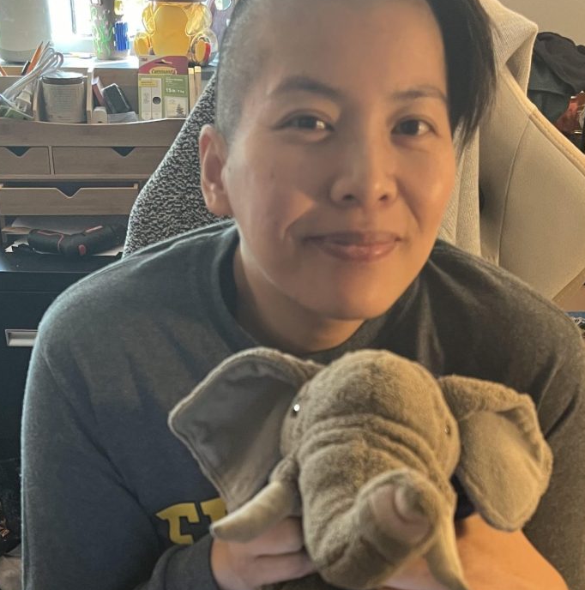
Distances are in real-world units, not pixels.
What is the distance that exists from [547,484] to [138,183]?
1.17 m

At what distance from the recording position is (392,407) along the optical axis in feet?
1.17

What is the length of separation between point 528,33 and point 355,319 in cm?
41

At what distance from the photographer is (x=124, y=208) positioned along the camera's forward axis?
145cm

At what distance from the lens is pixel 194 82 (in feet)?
5.26

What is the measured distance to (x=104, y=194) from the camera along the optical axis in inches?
57.0

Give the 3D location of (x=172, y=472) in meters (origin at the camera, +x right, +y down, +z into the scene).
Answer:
(-0.08, 0.12, 0.56)

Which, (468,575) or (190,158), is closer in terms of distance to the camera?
(468,575)

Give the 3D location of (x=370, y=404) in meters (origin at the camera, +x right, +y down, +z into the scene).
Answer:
(0.03, 0.05, 0.36)

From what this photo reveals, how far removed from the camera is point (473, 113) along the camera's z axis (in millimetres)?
558

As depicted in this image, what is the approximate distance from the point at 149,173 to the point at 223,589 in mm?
1036

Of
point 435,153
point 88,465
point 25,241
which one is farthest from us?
point 25,241

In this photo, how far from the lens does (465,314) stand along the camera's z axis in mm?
550

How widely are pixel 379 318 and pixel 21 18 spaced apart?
158cm

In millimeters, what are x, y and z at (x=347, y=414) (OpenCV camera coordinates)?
(23, 50, 361)

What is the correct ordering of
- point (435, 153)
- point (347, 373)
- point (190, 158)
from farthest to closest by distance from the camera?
point (190, 158) > point (435, 153) > point (347, 373)

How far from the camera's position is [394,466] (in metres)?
0.34

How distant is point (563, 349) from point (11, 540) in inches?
55.0

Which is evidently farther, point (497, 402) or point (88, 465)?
point (88, 465)

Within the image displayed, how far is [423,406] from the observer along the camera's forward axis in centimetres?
36

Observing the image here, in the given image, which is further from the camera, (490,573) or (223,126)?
(223,126)

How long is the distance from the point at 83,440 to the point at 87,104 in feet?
3.30

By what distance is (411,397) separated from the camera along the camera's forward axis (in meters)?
0.36
